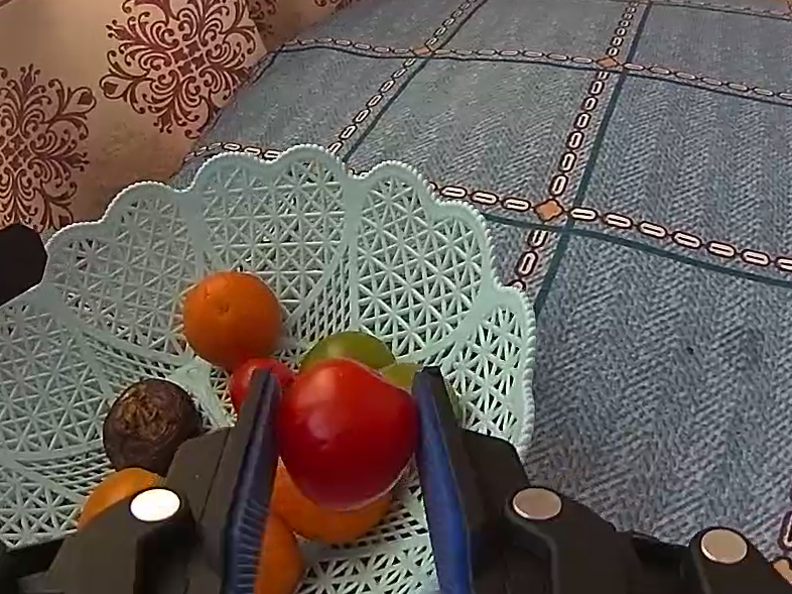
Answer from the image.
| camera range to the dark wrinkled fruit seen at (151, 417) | 20.6 cm |
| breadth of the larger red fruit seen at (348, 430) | 2.6 cm |
